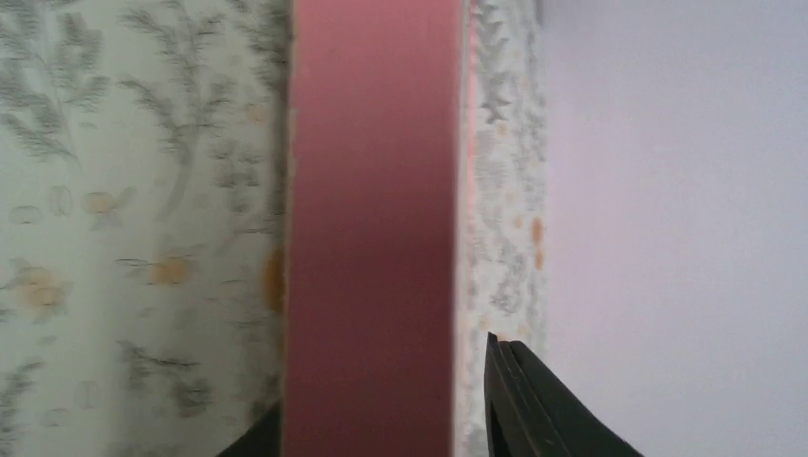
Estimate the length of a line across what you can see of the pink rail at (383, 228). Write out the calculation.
True size ≈ 2.5 cm
Edge pixels: (290, 226), (454, 230)
Size in the image = sqrt((454 - 290)^2 + (230 - 226)^2) = 164 px
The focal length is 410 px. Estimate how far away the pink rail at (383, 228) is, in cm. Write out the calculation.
Depth = focal length * true size / size in the image = 410 * 2.5 / 164 = 6.2 cm
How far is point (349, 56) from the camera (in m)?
0.064
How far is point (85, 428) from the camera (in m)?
0.163
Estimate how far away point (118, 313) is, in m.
0.171
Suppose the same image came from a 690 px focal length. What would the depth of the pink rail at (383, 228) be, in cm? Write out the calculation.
Depth = focal length * true size / size in the image = 690 * 2.5 / 164 = 10.5 cm
